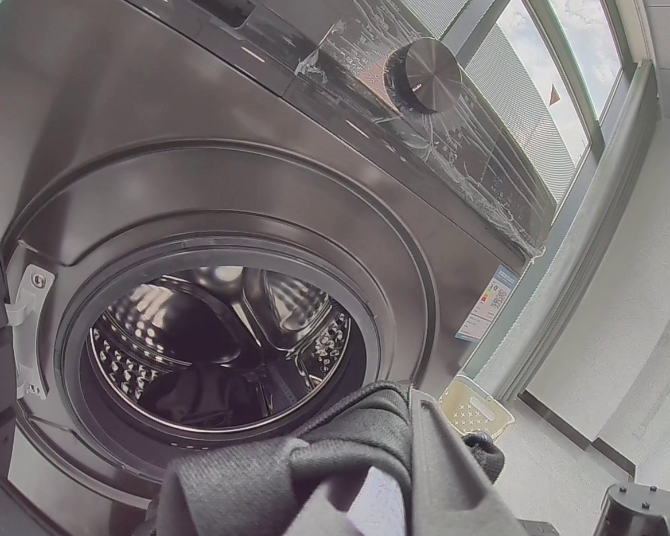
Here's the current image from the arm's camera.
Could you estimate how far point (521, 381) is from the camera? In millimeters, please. 1813 millimeters
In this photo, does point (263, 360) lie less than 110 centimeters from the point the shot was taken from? yes
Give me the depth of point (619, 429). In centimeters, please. 143.1 centimeters
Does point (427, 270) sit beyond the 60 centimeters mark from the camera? no
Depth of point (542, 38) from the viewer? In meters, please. 0.965 meters
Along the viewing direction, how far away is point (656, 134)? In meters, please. 1.336 meters
